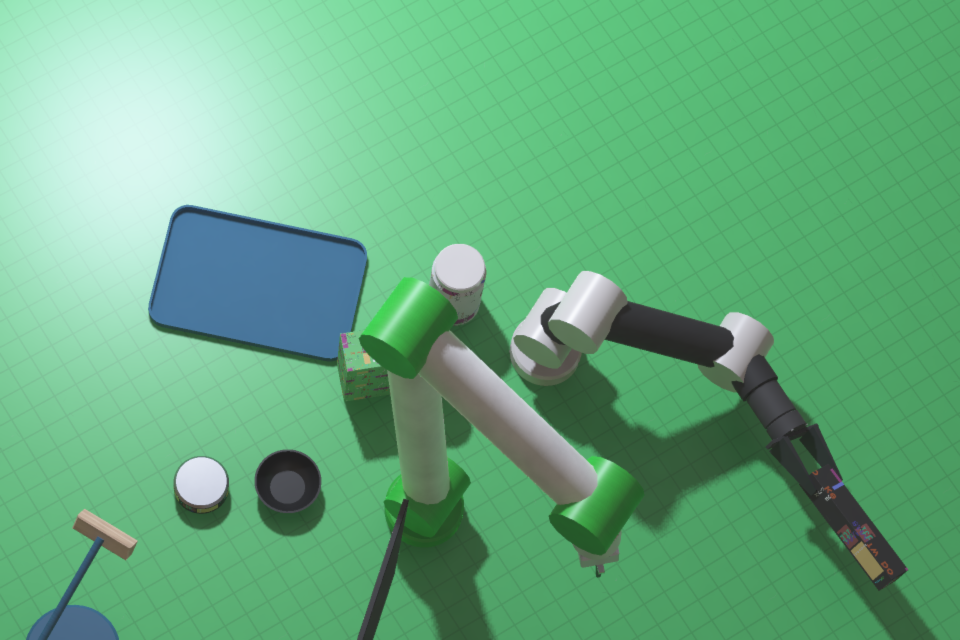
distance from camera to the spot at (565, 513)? 12.8 feet
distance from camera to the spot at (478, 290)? 14.6 feet
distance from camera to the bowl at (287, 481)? 14.6 feet
